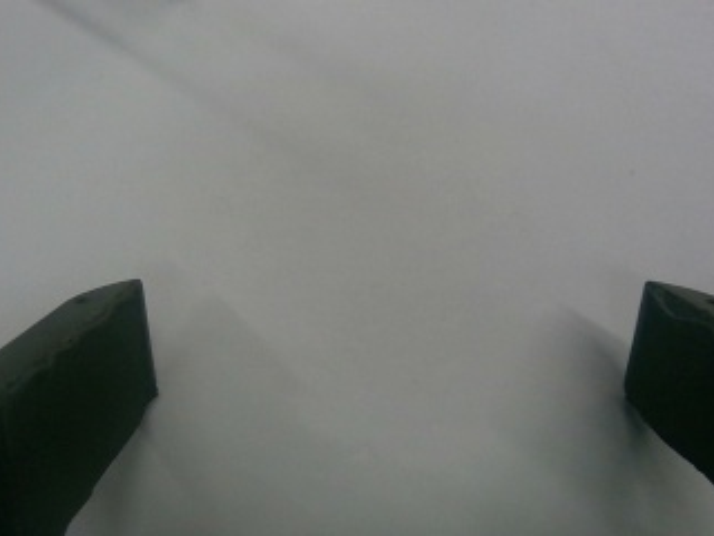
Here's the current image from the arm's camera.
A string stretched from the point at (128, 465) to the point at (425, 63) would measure 12.0 centimetres.
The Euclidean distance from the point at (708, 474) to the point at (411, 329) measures 5.3 centimetres.
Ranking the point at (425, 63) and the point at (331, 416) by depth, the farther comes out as the point at (425, 63).
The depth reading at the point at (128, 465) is 8.9 centimetres.
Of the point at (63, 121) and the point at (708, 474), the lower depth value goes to the point at (708, 474).
